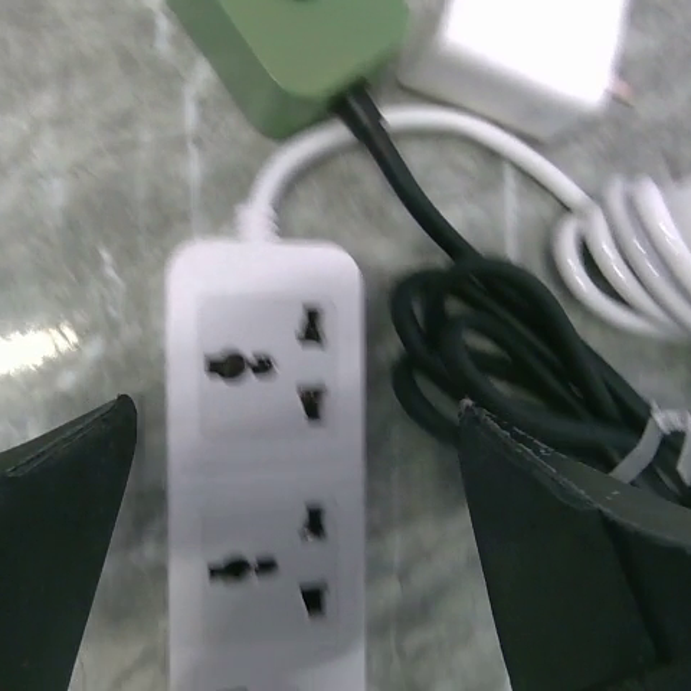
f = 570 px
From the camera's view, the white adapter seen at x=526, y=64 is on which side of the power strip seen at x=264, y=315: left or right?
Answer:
Right.
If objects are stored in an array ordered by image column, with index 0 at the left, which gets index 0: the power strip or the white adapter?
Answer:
The power strip.
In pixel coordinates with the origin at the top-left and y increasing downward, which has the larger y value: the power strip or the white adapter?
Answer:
The power strip.
